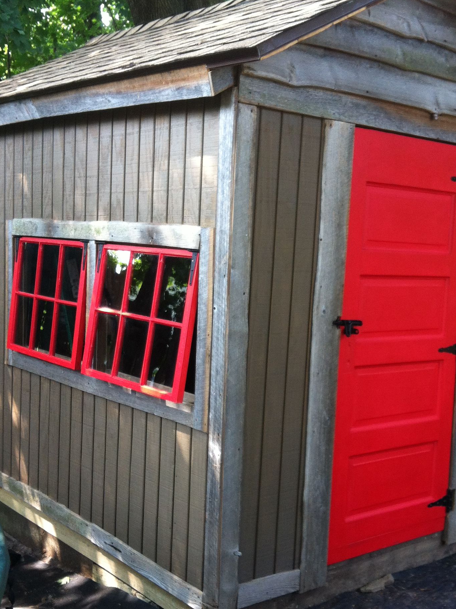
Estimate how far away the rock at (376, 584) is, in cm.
424.6
